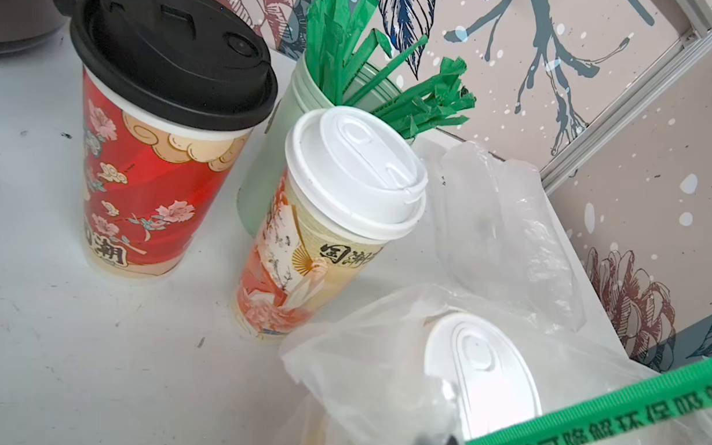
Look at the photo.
(1) Say which is nearer to the lens: the spot at <264, 18> or the spot at <123, 23>.
a) the spot at <123, 23>
b) the spot at <264, 18>
Solution: a
(2) From the camera, how far is the spot at <605, 335>?
a) 1.46 m
b) 0.60 m
c) 0.94 m
Solution: b
(3) Tell me the distance from the viewpoint to the spot at <535, 32>.
a) 0.37 m
b) 0.65 m
Solution: b
(4) Along the viewing direction, how far away is the spot at <665, 200>?
a) 0.64 m
b) 0.30 m
c) 0.14 m
Solution: a
